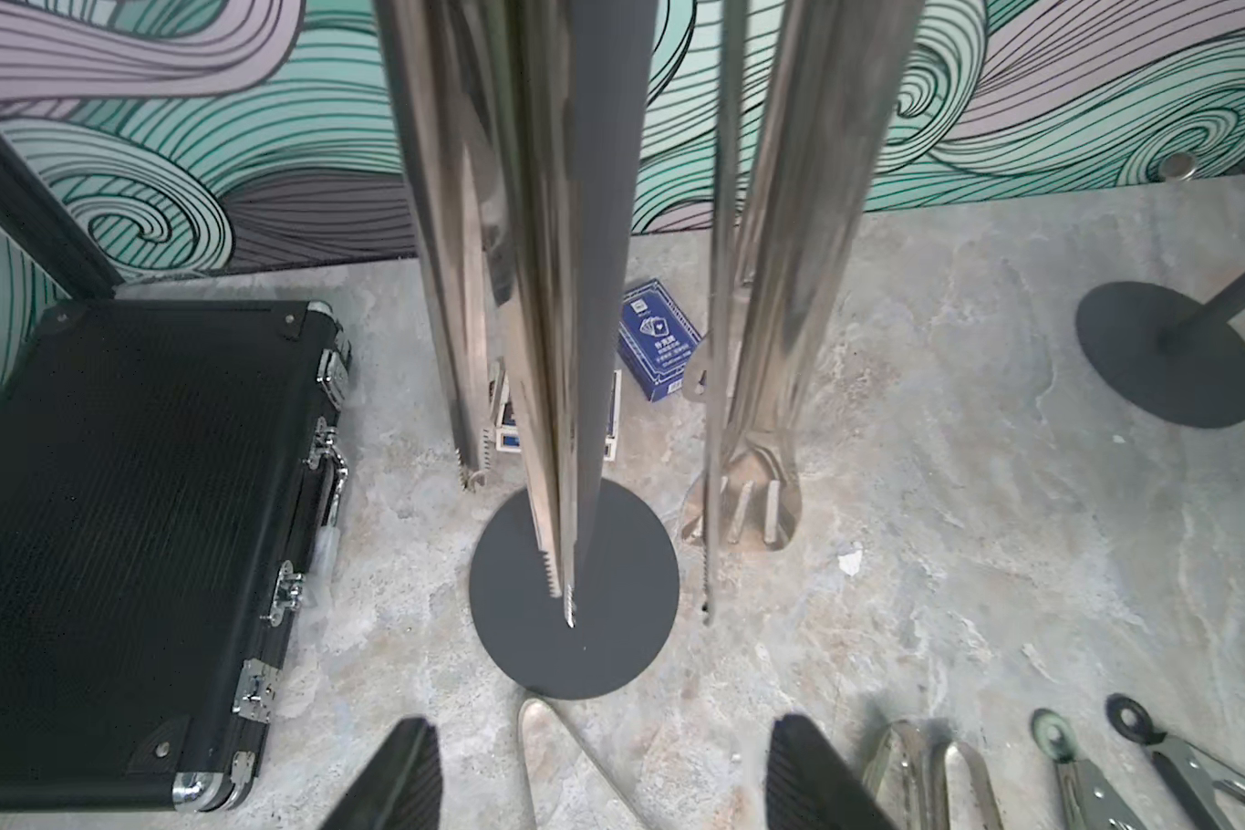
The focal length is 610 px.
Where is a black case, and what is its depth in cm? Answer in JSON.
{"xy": [60, 676], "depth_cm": 33.6}
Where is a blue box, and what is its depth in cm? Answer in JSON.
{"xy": [656, 334], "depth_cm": 50.7}
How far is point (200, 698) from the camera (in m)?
0.330
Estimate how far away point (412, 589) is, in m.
0.421
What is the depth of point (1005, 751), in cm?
37.2
